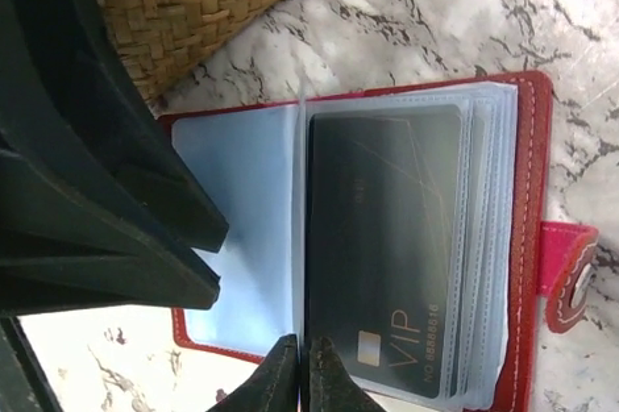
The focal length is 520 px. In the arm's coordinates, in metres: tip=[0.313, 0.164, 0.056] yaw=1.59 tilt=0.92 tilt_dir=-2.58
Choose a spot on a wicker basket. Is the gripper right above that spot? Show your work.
Wicker basket: at (170, 11)
Going straight down, the gripper lands at: (361, 329)
Offset right in the image ≈ -0.053 m
Offset up in the image ≈ 0.106 m
Image right, in the arm's axes = (cos(yaw), sin(yaw)) = (cos(1.59), sin(1.59)) = (-0.019, 1.000)
Image up, in the arm's axes = (-sin(yaw), cos(yaw)) = (-1.000, -0.019)
Move = offset right × image right + offset up × image up = -0.053 × (-0.019, 1.000) + 0.106 × (-1.000, -0.019) = (-0.105, -0.055) m
New position = tip + move = (0.313, 0.164) + (-0.105, -0.055) = (0.208, 0.109) m
Distance to move = √((-0.105)² + (-0.055)²) = 0.119 m
Lined up (within 0.02 m)? 0.119 ≥ 0.02, so no
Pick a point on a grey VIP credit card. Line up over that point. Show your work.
Grey VIP credit card: at (381, 166)
Going straight down, the gripper lands at: (361, 329)
Offset right in the image ≈ 0.008 m
Offset up in the image ≈ 0.053 m
Image right, in the arm's axes = (cos(yaw), sin(yaw)) = (cos(1.59), sin(1.59)) = (-0.019, 1.000)
Image up, in the arm's axes = (-sin(yaw), cos(yaw)) = (-1.000, -0.019)
Move = offset right × image right + offset up × image up = 0.008 × (-0.019, 1.000) + 0.053 × (-1.000, -0.019) = (-0.053, 0.007) m
New position = tip + move = (0.313, 0.164) + (-0.053, 0.007) = (0.260, 0.171) m
Distance to move = √((-0.053)² + 0.007²) = 0.053 m
Lined up to begin with (within 0.02 m)? 0.053 ≥ 0.02, so no
